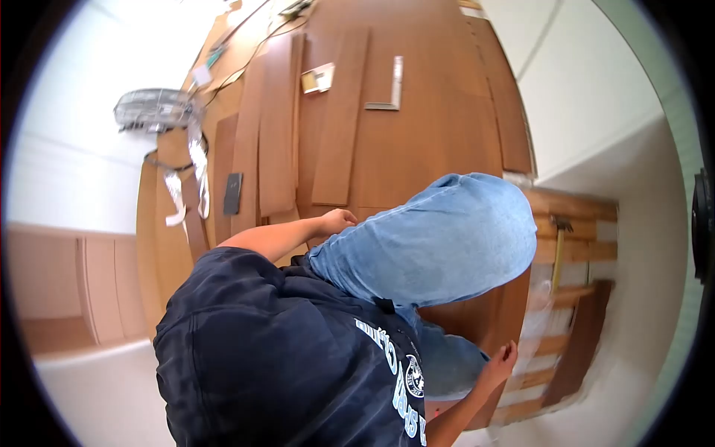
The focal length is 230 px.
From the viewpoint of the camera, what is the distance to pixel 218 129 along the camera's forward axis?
34.94 inches

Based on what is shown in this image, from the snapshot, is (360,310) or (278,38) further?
(278,38)

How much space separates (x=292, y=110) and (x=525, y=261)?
0.90 metres

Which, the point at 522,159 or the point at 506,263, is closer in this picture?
the point at 506,263

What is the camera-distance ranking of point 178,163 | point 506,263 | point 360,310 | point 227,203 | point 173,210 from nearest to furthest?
point 506,263 → point 360,310 → point 227,203 → point 173,210 → point 178,163

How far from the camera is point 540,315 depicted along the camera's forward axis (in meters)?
0.63

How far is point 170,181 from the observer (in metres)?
0.90

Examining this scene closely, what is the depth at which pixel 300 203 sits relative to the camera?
80.0cm

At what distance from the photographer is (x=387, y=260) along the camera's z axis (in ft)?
0.98

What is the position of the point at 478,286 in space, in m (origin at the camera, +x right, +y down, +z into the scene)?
(0.138, 0.070, 0.237)

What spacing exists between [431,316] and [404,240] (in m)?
0.55

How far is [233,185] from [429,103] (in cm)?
80.5

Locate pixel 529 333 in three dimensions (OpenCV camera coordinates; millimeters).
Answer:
(638, 403, 626)

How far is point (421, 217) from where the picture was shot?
0.28 metres

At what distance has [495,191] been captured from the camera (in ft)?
0.73

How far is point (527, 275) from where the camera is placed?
0.65 meters

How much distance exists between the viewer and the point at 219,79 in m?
0.94

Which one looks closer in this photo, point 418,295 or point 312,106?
point 418,295

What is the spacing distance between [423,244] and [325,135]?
0.66 metres

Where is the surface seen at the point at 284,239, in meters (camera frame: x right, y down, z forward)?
(-0.161, 0.029, 0.471)

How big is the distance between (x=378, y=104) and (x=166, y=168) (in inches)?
43.38

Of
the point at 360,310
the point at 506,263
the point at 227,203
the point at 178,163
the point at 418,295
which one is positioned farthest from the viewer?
the point at 178,163

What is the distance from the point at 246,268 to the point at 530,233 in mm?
333
